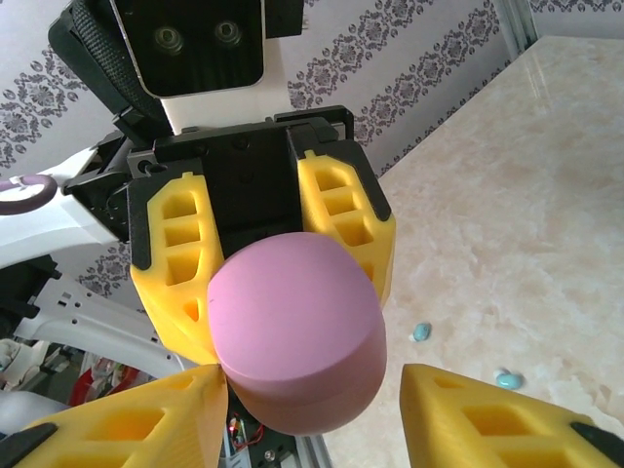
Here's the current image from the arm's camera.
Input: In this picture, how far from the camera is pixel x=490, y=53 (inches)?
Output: 30.2 in.
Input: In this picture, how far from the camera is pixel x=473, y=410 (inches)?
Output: 2.8 in.
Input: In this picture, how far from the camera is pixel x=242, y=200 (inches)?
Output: 6.6 in.
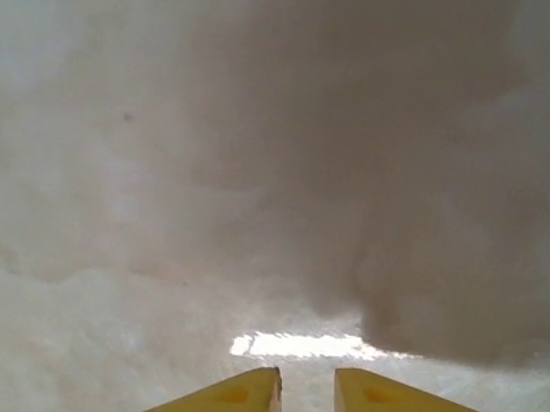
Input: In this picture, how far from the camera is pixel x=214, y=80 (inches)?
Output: 3.5 in.
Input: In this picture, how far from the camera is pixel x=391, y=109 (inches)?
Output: 3.1 in.
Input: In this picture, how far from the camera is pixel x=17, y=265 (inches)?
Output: 5.0 in.
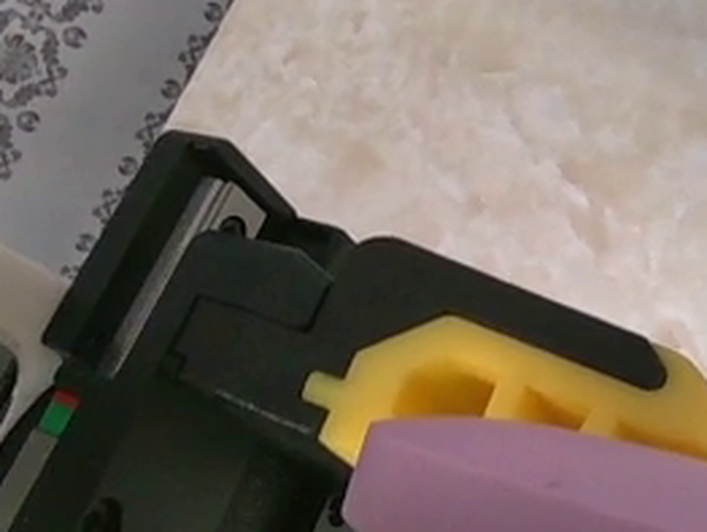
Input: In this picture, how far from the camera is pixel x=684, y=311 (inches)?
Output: 16.4 in.
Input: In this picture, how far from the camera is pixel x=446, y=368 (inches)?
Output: 4.7 in.
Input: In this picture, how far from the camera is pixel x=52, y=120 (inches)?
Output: 27.5 in.
